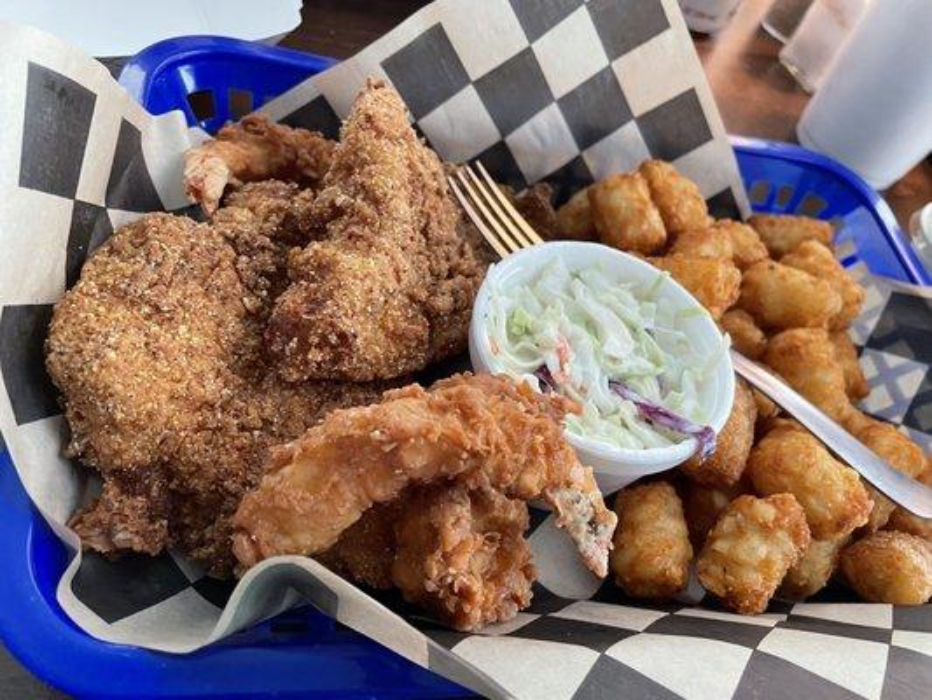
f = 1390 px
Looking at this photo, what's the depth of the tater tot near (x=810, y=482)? 35.8 cm
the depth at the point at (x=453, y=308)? 35.3 cm
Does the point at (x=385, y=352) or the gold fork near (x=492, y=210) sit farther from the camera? the gold fork near (x=492, y=210)
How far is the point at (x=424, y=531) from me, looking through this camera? 30.3 cm
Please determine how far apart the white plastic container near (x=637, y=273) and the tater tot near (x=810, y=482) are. 7.2 cm
